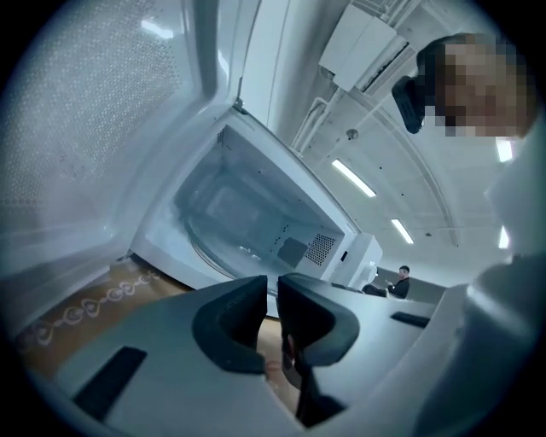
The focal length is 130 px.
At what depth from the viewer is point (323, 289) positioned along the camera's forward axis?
0.07 metres

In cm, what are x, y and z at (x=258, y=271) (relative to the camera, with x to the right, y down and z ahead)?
(-3.5, 14.0, 30.6)

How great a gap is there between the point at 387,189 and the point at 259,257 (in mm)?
3962

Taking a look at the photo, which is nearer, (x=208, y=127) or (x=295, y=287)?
(x=295, y=287)

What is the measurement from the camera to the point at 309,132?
6.908 ft

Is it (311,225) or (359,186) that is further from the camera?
(359,186)

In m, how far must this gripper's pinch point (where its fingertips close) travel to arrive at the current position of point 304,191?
0.13

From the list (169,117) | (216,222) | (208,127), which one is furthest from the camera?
(216,222)

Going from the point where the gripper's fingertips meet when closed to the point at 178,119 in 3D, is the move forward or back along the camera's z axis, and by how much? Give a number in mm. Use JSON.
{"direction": "back", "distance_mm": 33}

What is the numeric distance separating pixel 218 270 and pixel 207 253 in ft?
0.19

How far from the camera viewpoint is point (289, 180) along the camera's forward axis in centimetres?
18.7

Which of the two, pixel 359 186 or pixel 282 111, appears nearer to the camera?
pixel 282 111

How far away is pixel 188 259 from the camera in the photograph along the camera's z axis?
15.4 centimetres

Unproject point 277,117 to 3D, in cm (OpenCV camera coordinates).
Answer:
(7.6, -153.4, 172.5)

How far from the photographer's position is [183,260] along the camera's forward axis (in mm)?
142

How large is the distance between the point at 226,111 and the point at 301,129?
250.6 cm

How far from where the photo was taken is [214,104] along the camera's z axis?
97 mm

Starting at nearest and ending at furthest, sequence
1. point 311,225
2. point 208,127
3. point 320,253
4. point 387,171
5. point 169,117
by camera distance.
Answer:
point 169,117 → point 208,127 → point 320,253 → point 311,225 → point 387,171

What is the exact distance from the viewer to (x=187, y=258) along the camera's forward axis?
6.11 inches

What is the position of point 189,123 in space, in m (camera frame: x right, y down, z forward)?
(-0.074, -0.083, 0.089)

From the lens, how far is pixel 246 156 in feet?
0.66

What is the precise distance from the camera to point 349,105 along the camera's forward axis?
1779mm

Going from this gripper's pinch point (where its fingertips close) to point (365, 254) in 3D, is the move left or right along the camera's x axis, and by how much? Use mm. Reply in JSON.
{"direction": "right", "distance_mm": 178}

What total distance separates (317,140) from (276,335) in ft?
12.69

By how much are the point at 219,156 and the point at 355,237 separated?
334 mm

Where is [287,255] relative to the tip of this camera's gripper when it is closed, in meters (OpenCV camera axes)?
(0.032, 0.057, 0.237)

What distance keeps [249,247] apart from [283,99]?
198.0 centimetres
